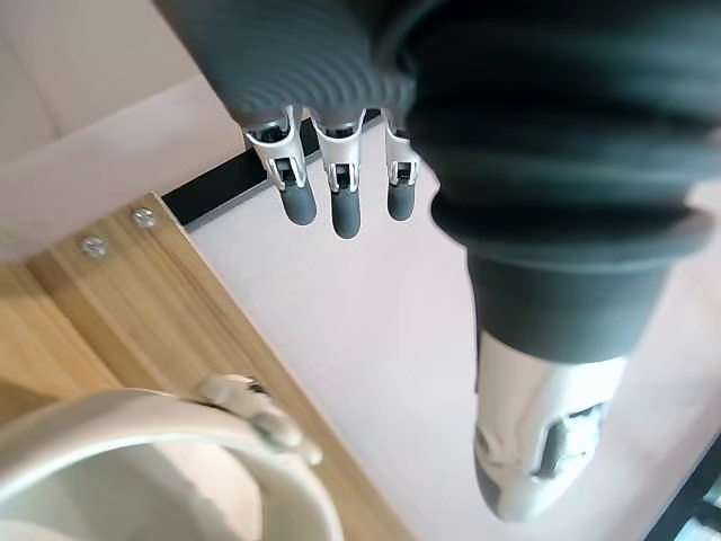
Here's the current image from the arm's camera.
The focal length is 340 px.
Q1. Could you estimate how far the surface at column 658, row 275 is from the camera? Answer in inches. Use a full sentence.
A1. The surface at column 658, row 275 appears at a camera distance of 2.0 inches.

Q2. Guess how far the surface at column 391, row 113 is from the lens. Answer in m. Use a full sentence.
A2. The distance from the camera to the surface at column 391, row 113 is 0.076 meters.

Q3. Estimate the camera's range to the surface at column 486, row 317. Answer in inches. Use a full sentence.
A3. The estimated depth of the surface at column 486, row 317 from the camera is 2.4 inches.

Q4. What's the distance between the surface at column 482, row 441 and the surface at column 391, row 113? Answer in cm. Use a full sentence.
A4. The surface at column 391, row 113 lies at a distance from the surface at column 482, row 441 of about 7.3 centimeters.

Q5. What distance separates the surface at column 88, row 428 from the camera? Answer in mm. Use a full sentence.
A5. The camera sees the surface at column 88, row 428 at a depth of 87 millimeters.

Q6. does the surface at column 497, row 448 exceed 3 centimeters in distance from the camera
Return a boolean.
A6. true

